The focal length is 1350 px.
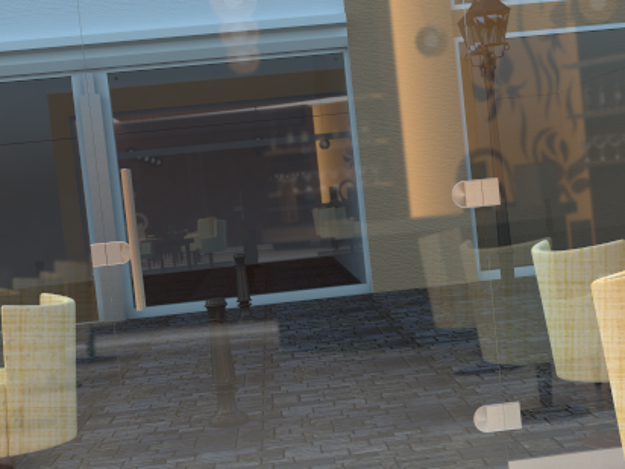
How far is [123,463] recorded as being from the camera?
586 centimetres

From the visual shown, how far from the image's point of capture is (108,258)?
230 inches

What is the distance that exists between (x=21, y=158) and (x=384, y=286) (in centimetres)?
163

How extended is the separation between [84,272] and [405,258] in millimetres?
1378

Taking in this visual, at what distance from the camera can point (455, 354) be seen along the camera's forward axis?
232 inches

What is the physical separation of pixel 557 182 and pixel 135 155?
1.83 m

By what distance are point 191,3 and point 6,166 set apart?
104 centimetres

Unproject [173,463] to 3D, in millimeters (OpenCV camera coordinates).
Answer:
(-596, 991, 5871)

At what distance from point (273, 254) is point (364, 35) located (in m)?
1.02

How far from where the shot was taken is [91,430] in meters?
5.86

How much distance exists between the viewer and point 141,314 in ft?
19.2

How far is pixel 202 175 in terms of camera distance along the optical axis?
5.84m

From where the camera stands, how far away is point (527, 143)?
5.88m

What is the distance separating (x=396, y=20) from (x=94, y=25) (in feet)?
4.20

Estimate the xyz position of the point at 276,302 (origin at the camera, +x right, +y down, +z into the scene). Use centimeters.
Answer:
(-15, 30, 587)

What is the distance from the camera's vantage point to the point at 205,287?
586 centimetres

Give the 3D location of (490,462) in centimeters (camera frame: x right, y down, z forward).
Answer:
(79, 101, 592)

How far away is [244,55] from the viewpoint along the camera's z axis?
583cm
